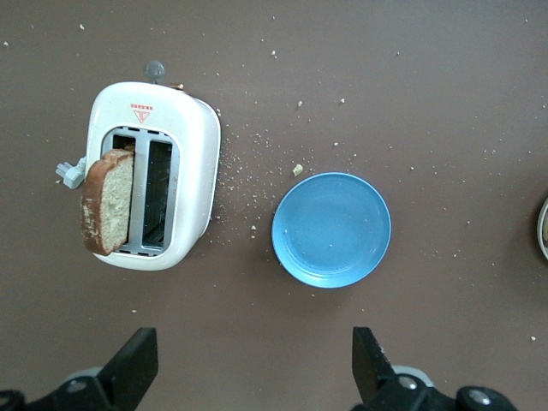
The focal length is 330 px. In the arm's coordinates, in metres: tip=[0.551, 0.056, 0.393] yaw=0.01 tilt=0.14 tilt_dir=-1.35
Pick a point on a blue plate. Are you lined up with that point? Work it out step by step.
Blue plate: pixel (331, 218)
Going straight down, the gripper lands at: (263, 192)
Offset right in the picture ≈ 0.114 m
Offset up in the picture ≈ -0.046 m
Picture right, in the arm's axes = (cos(yaw), sin(yaw)) = (cos(0.01), sin(0.01)) = (1.000, 0.010)
Picture up, in the arm's axes = (-sin(yaw), cos(yaw)) = (-0.010, 1.000)
Move = offset right × picture right + offset up × picture up = 0.114 × (1.000, 0.010) + (-0.046) × (-0.010, 1.000) = (0.114, -0.045) m
Goal = tip + move = (0.551, 0.056) + (0.114, -0.045) = (0.665, 0.011) m
Length of the move = √(0.114² + (-0.045)²) = 0.123 m
Lined up (within 0.02 m)? 0.123 ≥ 0.02, so no
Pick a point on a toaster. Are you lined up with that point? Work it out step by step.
Toaster: pixel (172, 128)
Going straight down, the gripper lands at: (263, 192)
Offset right in the picture ≈ -0.097 m
Offset up in the picture ≈ 0.105 m
Picture right, in the arm's axes = (cos(yaw), sin(yaw)) = (cos(0.01), sin(0.01)) = (1.000, 0.010)
Picture up, in the arm's axes = (-sin(yaw), cos(yaw)) = (-0.010, 1.000)
Move = offset right × picture right + offset up × picture up = -0.097 × (1.000, 0.010) + 0.105 × (-0.010, 1.000) = (-0.098, 0.104) m
Goal = tip + move = (0.551, 0.056) + (-0.098, 0.104) = (0.453, 0.160) m
Length of the move = √((-0.098)² + 0.104²) = 0.143 m
Lined up (within 0.02 m)? 0.143 ≥ 0.02, so no
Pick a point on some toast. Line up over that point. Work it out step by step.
Toast: pixel (109, 179)
Going straight down, the gripper lands at: (263, 192)
Offset right in the picture ≈ -0.148 m
Offset up in the picture ≈ 0.056 m
Picture right, in the arm's axes = (cos(yaw), sin(yaw)) = (cos(0.01), sin(0.01)) = (1.000, 0.010)
Picture up, in the arm's axes = (-sin(yaw), cos(yaw)) = (-0.010, 1.000)
Move = offset right × picture right + offset up × picture up = -0.148 × (1.000, 0.010) + 0.056 × (-0.010, 1.000) = (-0.149, 0.055) m
Goal = tip + move = (0.551, 0.056) + (-0.149, 0.055) = (0.402, 0.111) m
Length of the move = √((-0.149)² + 0.055²) = 0.159 m
Lined up already (within 0.02 m)? 0.159 ≥ 0.02, so no
